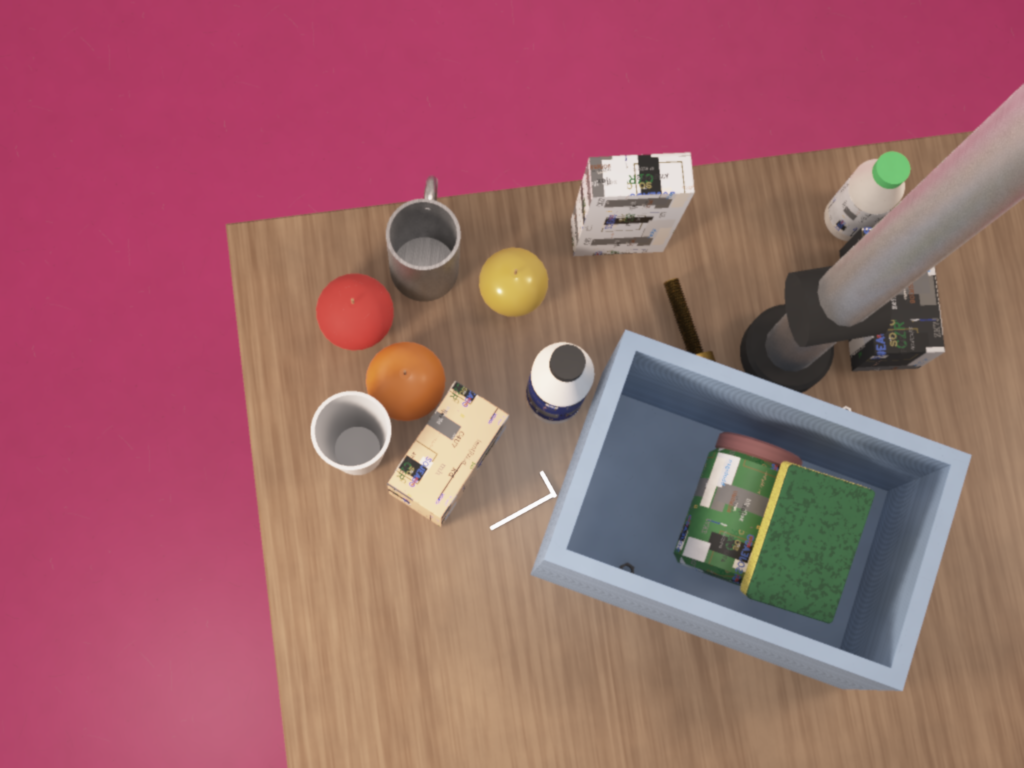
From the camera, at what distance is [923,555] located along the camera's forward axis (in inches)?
45.01

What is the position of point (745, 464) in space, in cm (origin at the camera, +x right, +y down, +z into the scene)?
(19.4, 6.7, 118.1)

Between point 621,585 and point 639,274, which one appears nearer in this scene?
point 621,585

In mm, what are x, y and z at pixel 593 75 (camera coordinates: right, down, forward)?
(134, -509, 2344)

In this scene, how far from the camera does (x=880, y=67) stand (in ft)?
7.785

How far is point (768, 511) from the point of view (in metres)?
1.160

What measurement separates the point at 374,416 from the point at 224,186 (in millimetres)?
1131

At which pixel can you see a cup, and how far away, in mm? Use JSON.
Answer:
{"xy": [351, 432], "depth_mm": 1305}

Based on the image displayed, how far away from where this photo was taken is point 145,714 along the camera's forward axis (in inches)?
82.74

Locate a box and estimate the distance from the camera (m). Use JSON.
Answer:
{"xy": [631, 203], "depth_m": 1.210}

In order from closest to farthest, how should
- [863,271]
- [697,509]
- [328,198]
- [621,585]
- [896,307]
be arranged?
[863,271], [621,585], [697,509], [896,307], [328,198]

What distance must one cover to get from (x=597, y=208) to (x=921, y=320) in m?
0.318

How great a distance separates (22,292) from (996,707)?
158.4 cm

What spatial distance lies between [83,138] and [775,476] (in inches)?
58.95

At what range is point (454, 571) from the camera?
1288 millimetres

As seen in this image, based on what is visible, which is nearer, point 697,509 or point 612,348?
point 697,509

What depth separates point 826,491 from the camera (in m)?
1.144

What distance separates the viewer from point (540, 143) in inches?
91.13

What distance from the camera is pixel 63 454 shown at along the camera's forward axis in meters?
2.173
